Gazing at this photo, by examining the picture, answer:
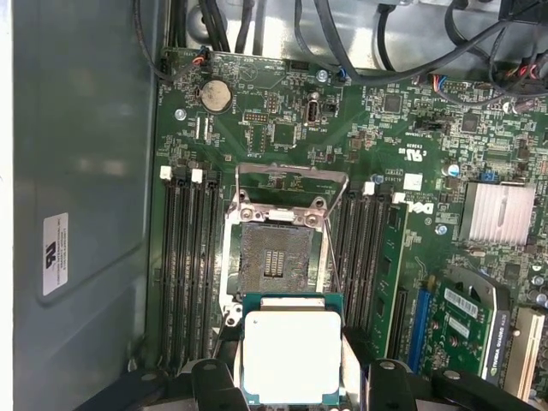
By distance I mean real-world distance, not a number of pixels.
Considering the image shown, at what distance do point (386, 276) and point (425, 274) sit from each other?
0.044 meters

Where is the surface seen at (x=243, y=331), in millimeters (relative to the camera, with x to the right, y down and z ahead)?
(-13, 52, 143)

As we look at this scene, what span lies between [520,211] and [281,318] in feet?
0.671

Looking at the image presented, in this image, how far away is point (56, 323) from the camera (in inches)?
5.47

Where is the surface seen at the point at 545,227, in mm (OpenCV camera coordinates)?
(207, 13, 255)

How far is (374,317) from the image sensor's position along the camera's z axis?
0.817ft

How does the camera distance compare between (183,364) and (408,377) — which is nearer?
(408,377)

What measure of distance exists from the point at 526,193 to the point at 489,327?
0.111 metres

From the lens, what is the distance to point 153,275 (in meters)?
0.247

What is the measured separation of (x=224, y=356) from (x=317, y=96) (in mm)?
174

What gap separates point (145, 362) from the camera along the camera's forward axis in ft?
0.836

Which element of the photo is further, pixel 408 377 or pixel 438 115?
pixel 438 115

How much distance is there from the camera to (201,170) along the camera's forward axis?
0.222 m

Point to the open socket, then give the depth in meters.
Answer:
(276, 257), 0.247 meters

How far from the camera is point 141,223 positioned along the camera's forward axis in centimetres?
23.4

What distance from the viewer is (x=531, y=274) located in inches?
10.22

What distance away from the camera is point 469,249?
0.837 ft

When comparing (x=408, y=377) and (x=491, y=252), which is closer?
(x=408, y=377)
